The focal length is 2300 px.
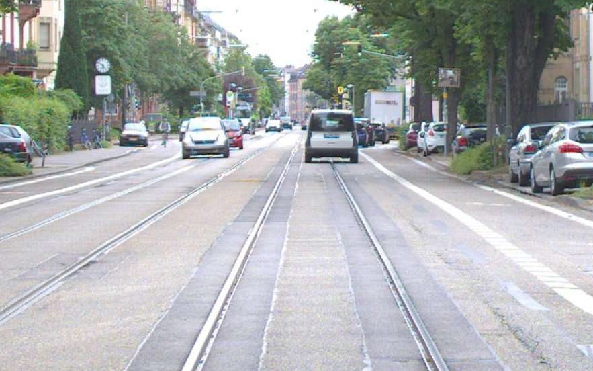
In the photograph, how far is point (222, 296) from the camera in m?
19.0

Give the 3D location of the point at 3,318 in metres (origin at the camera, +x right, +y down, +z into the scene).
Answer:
(-2.18, 0.98, 17.16)

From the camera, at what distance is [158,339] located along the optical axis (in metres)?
15.3

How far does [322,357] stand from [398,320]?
7.92ft

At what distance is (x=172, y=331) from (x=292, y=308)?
204 centimetres

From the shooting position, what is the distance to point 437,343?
1529cm

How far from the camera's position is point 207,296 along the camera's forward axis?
1894cm

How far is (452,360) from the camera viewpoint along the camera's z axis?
14.2 metres

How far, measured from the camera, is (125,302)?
18.2 meters

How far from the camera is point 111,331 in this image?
1576cm

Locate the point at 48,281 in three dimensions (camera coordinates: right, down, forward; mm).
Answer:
(-2201, 848, 20535)

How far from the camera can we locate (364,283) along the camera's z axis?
798 inches

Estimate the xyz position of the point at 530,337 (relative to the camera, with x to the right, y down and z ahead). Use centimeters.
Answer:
(160, 102, 1569)

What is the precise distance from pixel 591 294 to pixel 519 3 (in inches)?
1598

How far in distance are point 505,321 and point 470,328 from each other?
0.57 meters

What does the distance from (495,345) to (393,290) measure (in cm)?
454

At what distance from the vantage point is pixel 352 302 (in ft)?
60.1
